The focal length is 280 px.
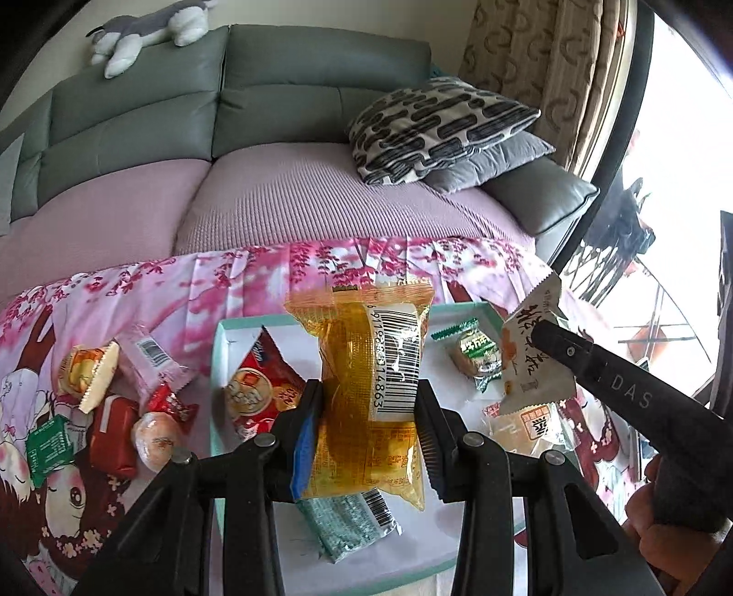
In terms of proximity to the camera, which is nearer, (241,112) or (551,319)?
(551,319)

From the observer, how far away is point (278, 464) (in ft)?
0.23

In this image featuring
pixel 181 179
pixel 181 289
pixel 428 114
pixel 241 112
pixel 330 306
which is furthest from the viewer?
pixel 241 112

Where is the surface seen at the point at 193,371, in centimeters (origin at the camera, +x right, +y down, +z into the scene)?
(-14.9, 4.8, 20.8)

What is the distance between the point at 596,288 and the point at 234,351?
1699 millimetres

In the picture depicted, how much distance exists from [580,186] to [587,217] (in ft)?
1.40

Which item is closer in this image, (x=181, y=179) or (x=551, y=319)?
(x=551, y=319)

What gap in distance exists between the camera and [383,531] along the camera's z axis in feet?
0.46

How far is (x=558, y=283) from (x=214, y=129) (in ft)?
3.17

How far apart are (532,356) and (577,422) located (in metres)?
0.18

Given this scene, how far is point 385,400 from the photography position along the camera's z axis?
97mm

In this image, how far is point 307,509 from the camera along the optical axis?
0.476 feet

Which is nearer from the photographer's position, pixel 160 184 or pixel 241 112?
pixel 160 184

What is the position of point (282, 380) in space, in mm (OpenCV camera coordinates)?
(-54, 43, 176)

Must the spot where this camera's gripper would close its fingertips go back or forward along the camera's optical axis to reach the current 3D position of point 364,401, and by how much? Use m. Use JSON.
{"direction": "back", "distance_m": 0.033}

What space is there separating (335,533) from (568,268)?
63.43 inches

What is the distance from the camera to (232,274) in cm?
30.9

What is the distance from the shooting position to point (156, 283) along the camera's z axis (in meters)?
0.27

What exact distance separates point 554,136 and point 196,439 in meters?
1.15

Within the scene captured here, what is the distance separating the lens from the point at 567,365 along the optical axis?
12.0 centimetres

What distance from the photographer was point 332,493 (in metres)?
0.10

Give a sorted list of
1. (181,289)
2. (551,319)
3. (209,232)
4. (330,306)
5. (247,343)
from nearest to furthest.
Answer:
1. (330,306)
2. (551,319)
3. (247,343)
4. (181,289)
5. (209,232)

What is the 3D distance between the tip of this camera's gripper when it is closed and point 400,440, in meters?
0.04

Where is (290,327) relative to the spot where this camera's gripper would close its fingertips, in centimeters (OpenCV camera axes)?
(-6.9, -2.4, 12.5)

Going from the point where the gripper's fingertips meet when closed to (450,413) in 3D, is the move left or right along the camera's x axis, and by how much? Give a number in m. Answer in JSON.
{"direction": "right", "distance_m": 0.030}

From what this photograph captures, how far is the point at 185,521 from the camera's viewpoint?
42 millimetres

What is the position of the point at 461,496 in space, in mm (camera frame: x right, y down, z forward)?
(27, 51, 64)
